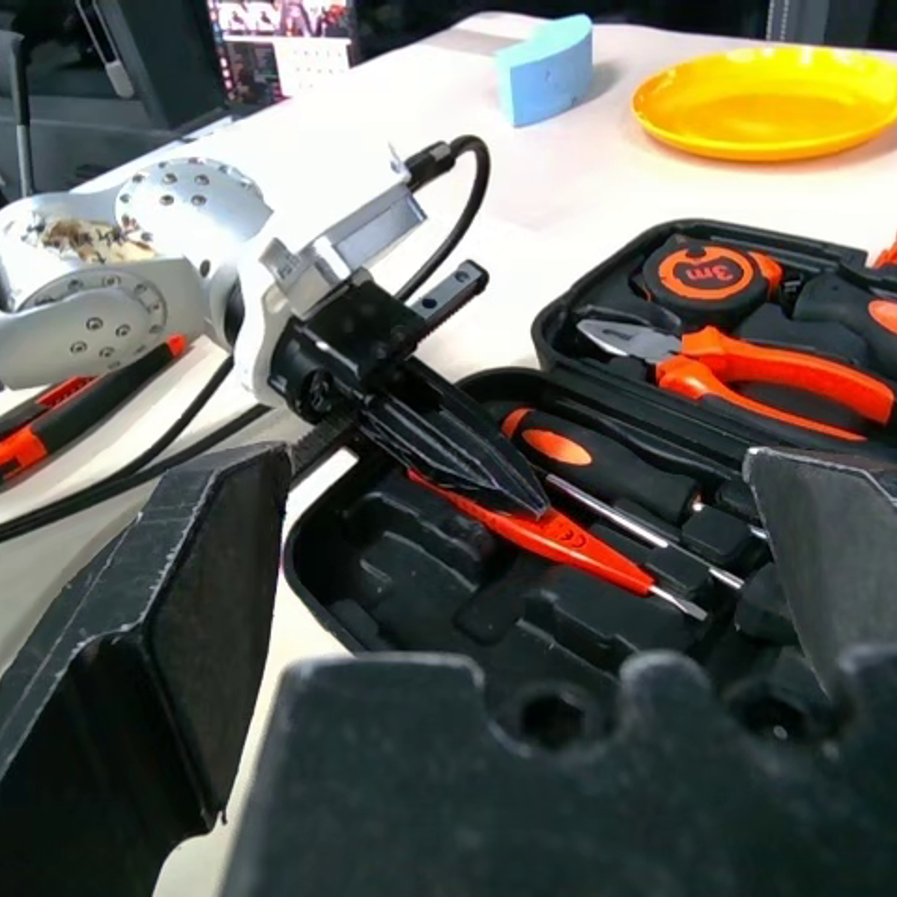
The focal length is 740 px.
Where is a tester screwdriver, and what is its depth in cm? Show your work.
Location: (567, 541)
Opposite edges: (549, 560), (569, 517)
Apparent size = √((569 - 549)² + (560 - 517)²) = 47 px
Physical size ≈ 1.6 cm
Depth = focal length · physical size / apparent size = 740 · 1.6 / 47 = 25.2 cm
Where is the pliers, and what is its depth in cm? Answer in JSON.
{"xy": [746, 361], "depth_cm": 29.4}
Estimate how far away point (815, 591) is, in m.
0.09
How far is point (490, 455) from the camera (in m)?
0.26
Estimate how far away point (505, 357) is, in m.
0.36
